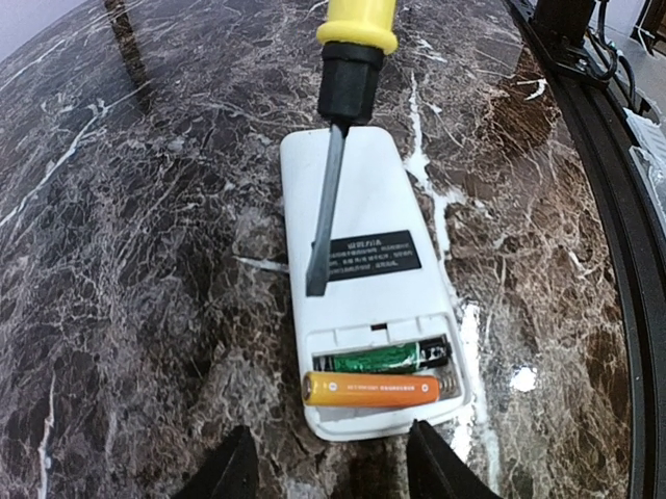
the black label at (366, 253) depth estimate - 4.9 inches.
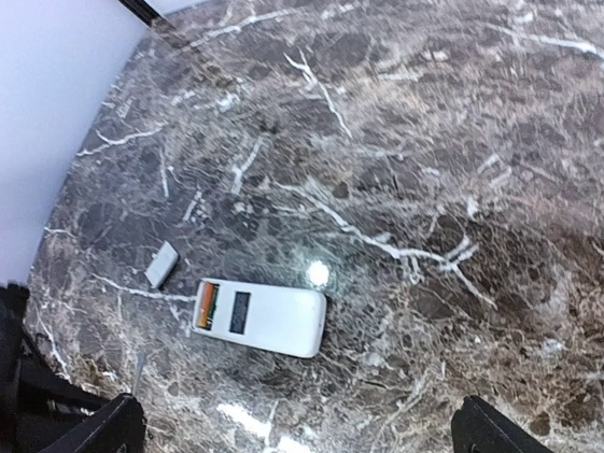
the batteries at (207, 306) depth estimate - 13.2 inches.
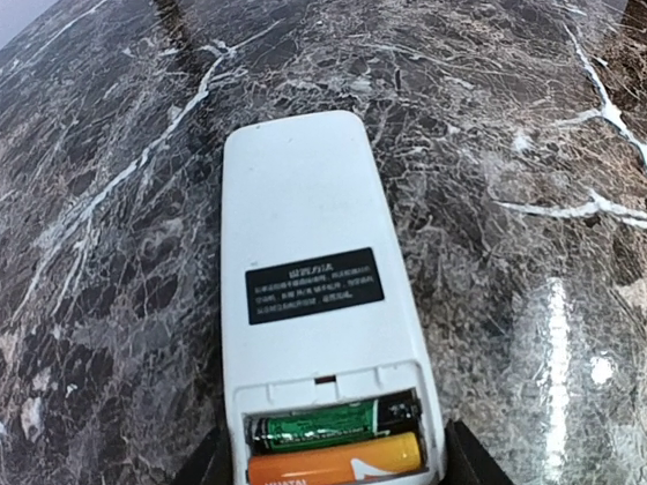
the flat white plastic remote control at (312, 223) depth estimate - 4.6 inches.
